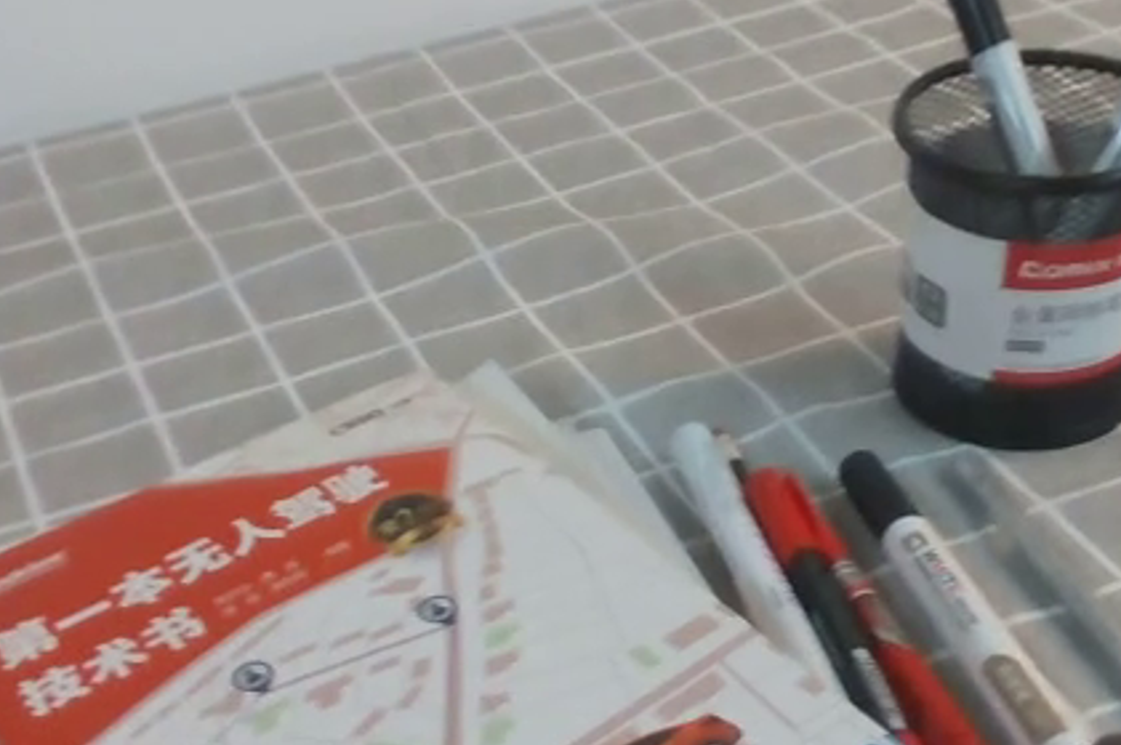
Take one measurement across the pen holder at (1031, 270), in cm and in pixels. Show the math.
Real size ~ 12.2 cm
Edges: (1043, 51), (1043, 448)
Size in the image = 448 - 51 = 397 px
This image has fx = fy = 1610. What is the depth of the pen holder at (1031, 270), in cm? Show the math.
Depth = focal length * real size / size in the image = 1610 * 12.2 / 397 = 49.5 cm
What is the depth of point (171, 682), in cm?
42.0
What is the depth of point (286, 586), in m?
0.44
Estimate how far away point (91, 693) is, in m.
0.42
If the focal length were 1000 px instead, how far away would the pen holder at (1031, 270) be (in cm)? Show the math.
Depth = focal length * real size / size in the image = 1000 * 12.2 / 397 = 30.7 cm
